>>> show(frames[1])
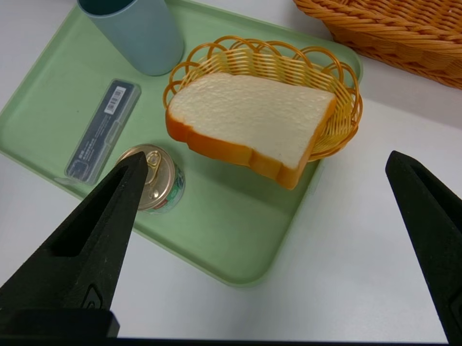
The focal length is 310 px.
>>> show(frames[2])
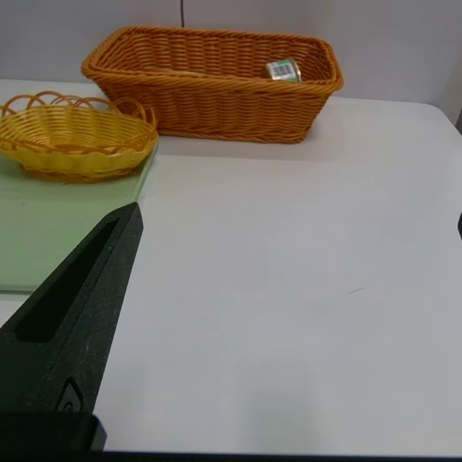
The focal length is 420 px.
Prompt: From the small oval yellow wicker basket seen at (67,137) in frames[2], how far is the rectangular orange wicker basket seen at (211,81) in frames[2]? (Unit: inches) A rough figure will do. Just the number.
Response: 7

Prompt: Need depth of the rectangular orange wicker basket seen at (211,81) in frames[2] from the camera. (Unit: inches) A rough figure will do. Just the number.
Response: 17

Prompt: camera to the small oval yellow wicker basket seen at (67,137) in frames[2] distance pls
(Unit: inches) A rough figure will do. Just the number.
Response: 18

